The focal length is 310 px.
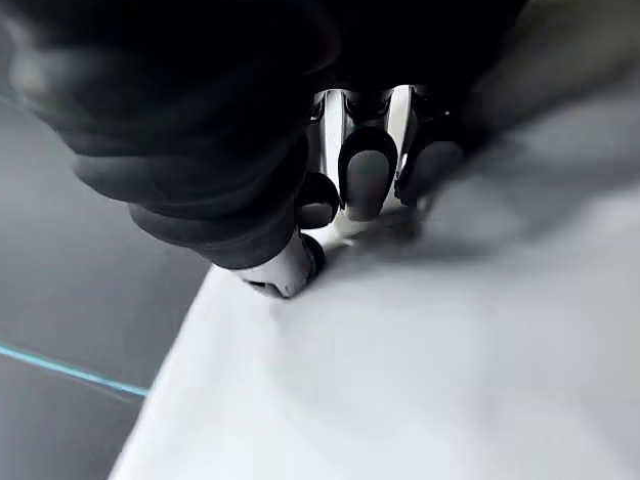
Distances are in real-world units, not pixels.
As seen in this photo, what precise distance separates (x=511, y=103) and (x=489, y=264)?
0.045 m

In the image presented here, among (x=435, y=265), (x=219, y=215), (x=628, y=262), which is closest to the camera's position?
(x=628, y=262)

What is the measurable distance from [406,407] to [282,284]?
44mm

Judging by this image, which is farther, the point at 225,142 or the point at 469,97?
the point at 469,97

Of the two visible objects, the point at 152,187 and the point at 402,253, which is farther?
the point at 402,253

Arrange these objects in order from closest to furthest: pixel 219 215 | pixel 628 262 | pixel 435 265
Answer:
pixel 628 262, pixel 219 215, pixel 435 265

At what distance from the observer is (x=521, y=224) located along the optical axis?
81 millimetres

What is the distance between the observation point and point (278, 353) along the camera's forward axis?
0.085m

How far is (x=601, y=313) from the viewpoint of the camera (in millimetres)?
44

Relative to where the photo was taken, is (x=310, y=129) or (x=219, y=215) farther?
(x=310, y=129)

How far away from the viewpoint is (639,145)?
71 mm

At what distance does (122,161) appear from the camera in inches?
1.99

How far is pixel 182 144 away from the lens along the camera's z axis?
0.164ft

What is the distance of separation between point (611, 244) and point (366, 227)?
0.065 metres

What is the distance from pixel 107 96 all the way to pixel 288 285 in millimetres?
61

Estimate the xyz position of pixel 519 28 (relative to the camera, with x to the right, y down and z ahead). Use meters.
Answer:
(0.053, -0.056, 0.085)

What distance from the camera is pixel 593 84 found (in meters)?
0.078

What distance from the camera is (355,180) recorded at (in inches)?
4.22

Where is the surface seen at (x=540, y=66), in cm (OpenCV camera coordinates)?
(5.7, -4.5, 8.3)

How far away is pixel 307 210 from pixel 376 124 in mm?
36

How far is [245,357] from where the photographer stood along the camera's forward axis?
0.301 ft

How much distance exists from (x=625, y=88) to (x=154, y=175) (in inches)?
4.17

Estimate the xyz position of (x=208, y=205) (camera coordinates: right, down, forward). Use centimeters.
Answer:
(-2.2, -0.7, 6.2)
